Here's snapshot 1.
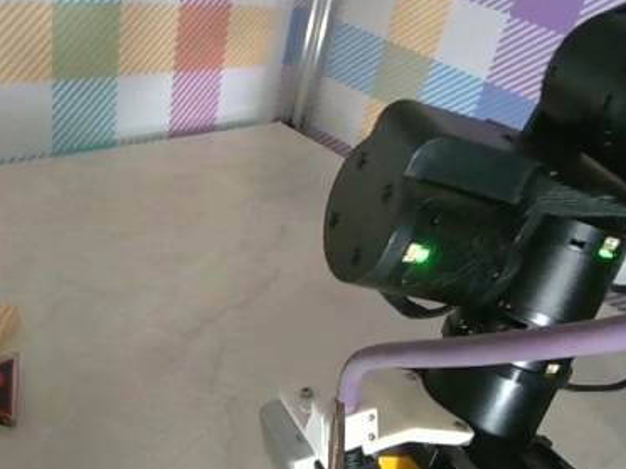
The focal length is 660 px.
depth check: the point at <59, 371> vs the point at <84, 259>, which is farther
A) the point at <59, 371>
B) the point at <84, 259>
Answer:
B)
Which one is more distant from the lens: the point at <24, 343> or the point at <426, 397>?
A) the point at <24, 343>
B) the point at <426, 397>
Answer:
A)
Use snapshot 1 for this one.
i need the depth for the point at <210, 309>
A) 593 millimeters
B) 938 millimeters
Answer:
A)
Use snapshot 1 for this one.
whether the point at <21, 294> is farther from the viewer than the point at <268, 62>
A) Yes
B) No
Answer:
B)
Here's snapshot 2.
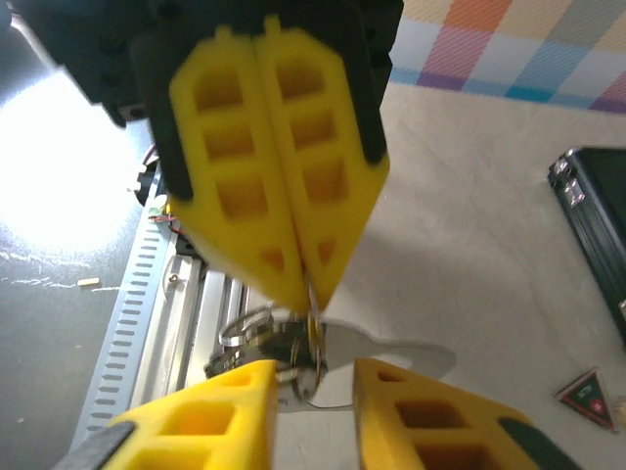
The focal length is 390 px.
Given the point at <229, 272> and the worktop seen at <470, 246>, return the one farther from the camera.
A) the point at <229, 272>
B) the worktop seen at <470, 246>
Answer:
B)
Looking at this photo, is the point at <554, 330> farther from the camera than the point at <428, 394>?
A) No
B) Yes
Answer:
B)
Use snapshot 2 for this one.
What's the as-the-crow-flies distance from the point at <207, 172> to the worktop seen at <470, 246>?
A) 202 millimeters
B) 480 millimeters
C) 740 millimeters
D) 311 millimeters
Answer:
B)
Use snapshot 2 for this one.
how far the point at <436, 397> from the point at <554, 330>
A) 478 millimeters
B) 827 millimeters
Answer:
A)
